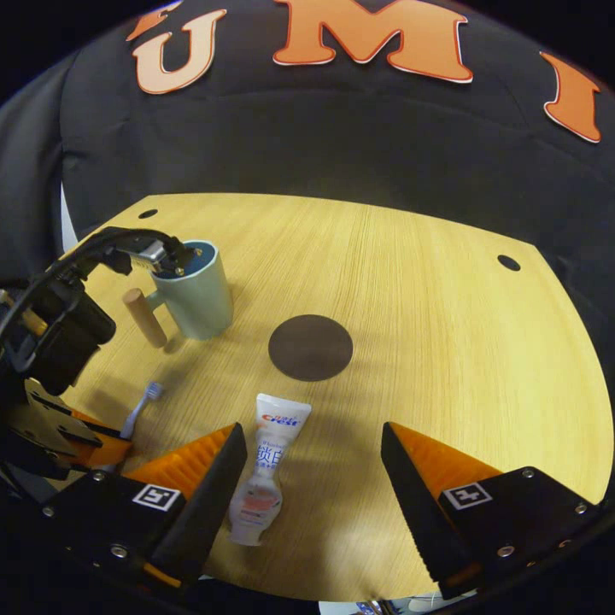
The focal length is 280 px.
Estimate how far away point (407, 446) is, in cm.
11.8
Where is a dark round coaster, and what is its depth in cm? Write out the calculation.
Position in the image: (309, 340)
Edges: (268, 348), (352, 348)
Size in pixels = 352 − 268 = 84 px
True size ≈ 9.5 cm
Depth = focal length × true size / size in pixels = 280 × 9.5 / 84 = 31.7 cm
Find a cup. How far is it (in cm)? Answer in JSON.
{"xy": [195, 295], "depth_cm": 25.9}
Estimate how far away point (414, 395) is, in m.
0.26
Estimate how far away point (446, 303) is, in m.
0.36
